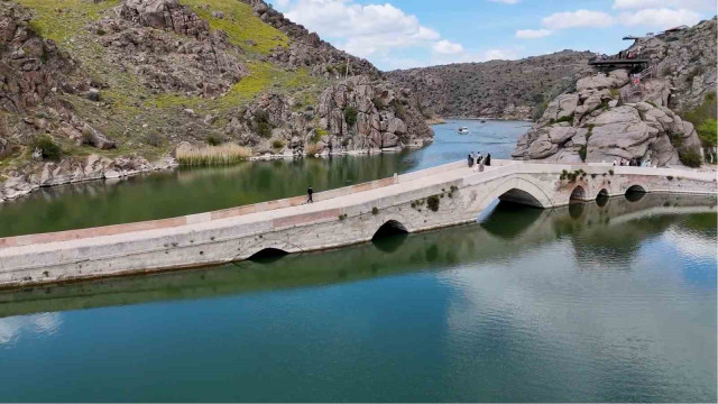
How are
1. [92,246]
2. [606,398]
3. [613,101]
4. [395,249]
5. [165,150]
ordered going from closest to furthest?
[606,398], [92,246], [395,249], [613,101], [165,150]

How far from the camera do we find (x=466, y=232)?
35531 millimetres

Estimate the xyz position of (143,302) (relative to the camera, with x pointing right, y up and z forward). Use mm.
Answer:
(-10155, -4721, 25203)

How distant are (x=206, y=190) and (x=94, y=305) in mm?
27898

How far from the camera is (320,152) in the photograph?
7850 cm

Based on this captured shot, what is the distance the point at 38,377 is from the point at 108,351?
2.44 metres

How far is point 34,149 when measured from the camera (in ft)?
177

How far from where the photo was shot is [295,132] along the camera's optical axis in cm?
7919

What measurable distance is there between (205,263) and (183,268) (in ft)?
3.78

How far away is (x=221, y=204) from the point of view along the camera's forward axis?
44406 millimetres

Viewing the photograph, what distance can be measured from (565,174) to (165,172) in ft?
145

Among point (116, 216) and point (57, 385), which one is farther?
point (116, 216)

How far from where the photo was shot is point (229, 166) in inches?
2667

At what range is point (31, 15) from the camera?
3137 inches

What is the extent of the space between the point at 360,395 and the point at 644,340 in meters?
11.6

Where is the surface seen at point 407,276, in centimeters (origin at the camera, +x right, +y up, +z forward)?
(265, -405, 2909)

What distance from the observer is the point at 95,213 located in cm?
4331

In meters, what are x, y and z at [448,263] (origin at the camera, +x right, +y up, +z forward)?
(5.16, -3.54, 31.03)

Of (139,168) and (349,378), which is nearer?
(349,378)

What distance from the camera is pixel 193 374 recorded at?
19.0m

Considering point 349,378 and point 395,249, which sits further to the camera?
point 395,249

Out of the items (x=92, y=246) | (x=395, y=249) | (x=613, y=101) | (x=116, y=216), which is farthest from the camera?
(x=613, y=101)

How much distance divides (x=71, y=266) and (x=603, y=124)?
45.7 m
